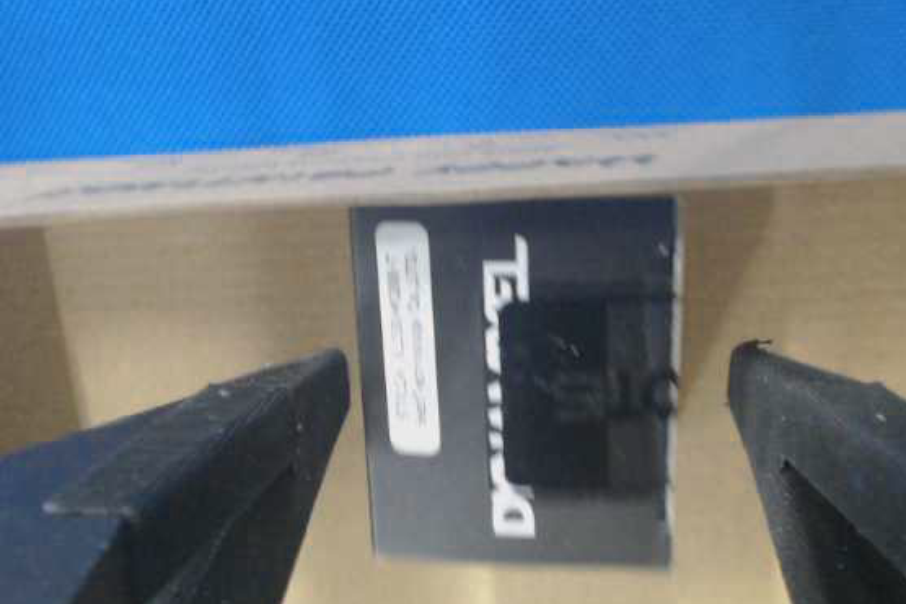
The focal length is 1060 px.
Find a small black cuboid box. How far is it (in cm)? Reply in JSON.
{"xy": [518, 321], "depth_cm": 15.1}
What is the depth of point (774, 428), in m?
0.149
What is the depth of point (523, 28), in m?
0.192
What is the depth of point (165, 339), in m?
0.219
